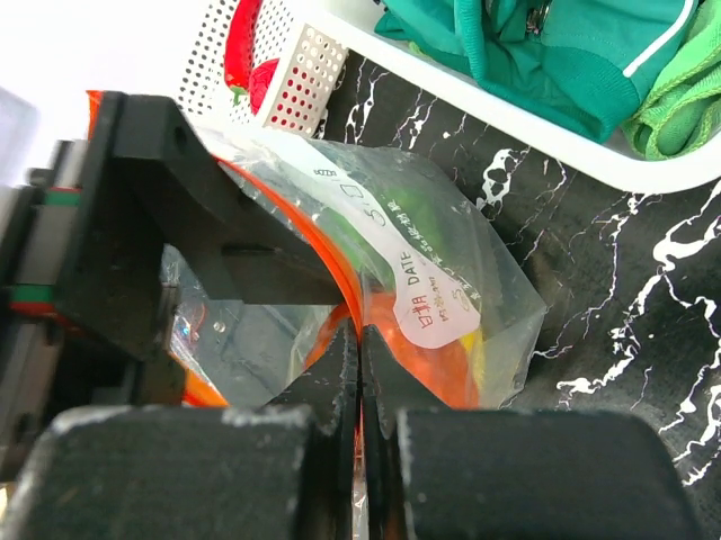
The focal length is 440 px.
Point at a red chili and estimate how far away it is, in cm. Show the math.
Location: (239, 45)
Endpoints: (225, 48), (252, 52)
Apparent span = √((252 - 225)² + (52 - 48)²) = 27 px
True span ≈ 3.1 cm
Distance = focal length · true span / apparent span = 440 · 3.1 / 27 = 50.5 cm
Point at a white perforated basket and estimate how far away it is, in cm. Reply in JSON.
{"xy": [311, 56], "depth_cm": 39.7}
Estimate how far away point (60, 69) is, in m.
0.59
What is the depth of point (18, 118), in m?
0.59
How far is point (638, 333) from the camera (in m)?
0.27
